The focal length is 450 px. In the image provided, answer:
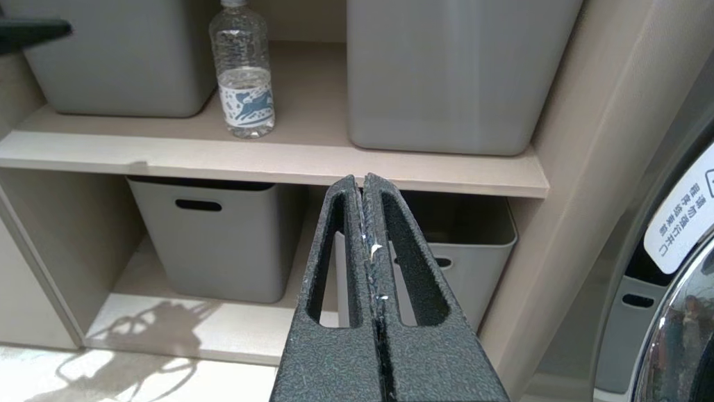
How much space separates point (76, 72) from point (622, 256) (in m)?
0.670

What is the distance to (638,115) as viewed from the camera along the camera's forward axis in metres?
0.422

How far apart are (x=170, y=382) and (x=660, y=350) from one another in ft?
2.439

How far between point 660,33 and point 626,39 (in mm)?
31

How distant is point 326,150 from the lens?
58.6 centimetres

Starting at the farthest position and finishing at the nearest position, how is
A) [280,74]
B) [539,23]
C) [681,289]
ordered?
1. [280,74]
2. [539,23]
3. [681,289]

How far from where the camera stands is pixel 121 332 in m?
0.801

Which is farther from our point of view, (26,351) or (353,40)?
(26,351)

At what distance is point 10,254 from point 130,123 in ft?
0.910

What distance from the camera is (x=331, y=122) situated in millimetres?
637

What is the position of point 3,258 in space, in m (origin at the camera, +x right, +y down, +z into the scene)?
(-0.544, 0.088, 0.624)

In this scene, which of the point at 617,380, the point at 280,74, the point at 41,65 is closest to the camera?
the point at 617,380

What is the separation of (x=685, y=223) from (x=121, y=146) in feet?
1.976

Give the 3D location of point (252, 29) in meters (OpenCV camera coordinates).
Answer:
(-0.127, -0.205, 0.516)

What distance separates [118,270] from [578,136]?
2.844ft

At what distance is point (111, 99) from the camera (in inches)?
23.48

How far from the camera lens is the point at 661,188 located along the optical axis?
343 millimetres

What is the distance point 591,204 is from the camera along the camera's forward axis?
492 mm

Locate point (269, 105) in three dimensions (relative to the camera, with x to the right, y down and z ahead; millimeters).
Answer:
(-120, -128, 581)

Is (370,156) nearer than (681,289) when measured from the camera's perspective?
No

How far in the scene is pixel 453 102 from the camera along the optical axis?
1.726 ft

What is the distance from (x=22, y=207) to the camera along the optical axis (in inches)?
23.64
